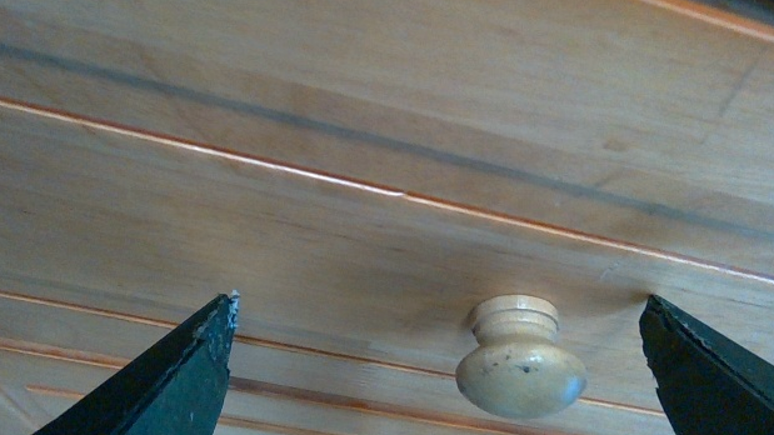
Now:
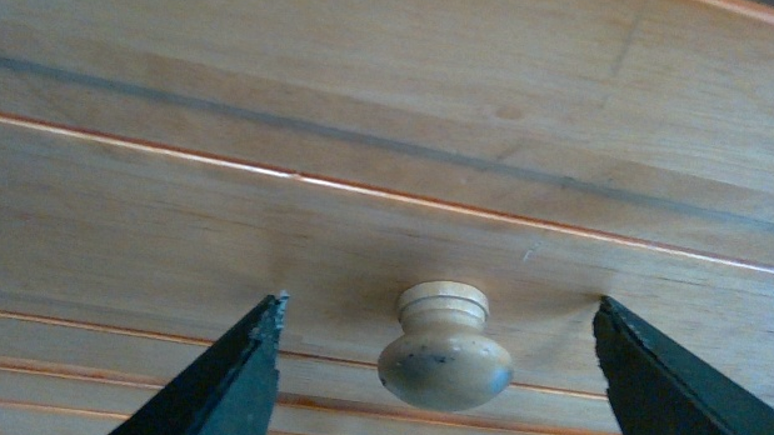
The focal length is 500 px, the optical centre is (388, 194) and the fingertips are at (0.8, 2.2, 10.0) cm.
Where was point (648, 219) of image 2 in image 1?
[726, 244]
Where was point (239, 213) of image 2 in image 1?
[341, 226]
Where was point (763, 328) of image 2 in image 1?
out of view
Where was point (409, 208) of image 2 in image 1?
[503, 227]
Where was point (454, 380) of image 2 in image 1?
[535, 389]
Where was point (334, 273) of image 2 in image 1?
[416, 284]
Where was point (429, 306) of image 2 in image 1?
[507, 318]
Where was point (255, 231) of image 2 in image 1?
[352, 243]
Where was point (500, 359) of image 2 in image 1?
[579, 370]
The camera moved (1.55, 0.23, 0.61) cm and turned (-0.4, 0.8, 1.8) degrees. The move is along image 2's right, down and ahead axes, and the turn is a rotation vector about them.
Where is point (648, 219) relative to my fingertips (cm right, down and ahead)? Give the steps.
In image 1: (726, 244)
Lens distortion: small
With the camera's turn undone = (726, 244) rotated by (0.4, -0.8, -1.8) degrees = (717, 230)
Shift in x = 717 - 648 = 69 px
Pixels from centre = 717 - 388 = 329 px
Depth = (focal length * move right - pixels from centre * move ahead) / shift = (500 * 1.55 - 329 * 0.61) / 69 = (775 - 200.69) / 69 = 574.31 / 69 = 8.3 cm
Right of the camera = (x - centre x) * depth / focal length = (648 - 388) * 8.3 / 500 = 4.3 cm
Down from the camera = (y - centre y) * depth / focal length = (219 - 194) * 8.3 / 500 = 0.4 cm
From the fingertips = (right, down, depth) - fingertips = (4.3, 0.4, 8.3) - (0.8, 2.2, 10.0) = (3.5, -1.8, -1.7) cm
If I closed now, would that point be between the fingertips? no
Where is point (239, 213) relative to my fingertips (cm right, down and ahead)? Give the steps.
In image 1: (341, 226)
Lens distortion: small
With the camera's turn undone = (341, 226) rotated by (0.4, -0.8, -1.8) degrees = (335, 224)
Shift in x = 335 - 239 = 96 px
Pixels from centre = 335 - 388 = -53 px
Depth = (focal length * move right - pixels from centre * move ahead) / shift = (500 * 1.55 - (-53) * 0.61) / 96 = (775 - (-32.33)) / 96 = 807.33 / 96 = 8.4 cm
Right of the camera = (x - centre x) * depth / focal length = (239 - 388) * 8.4 / 500 = -2.5 cm
Down from the camera = (y - centre y) * depth / focal length = (213 - 194) * 8.4 / 500 = 0.3 cm
From the fingertips = (right, down, depth) - fingertips = (-2.5, 0.3, 8.4) - (0.8, 2.2, 10.0) = (-3.3, -1.9, -1.6) cm
If I closed now, would that point be between the fingertips? no
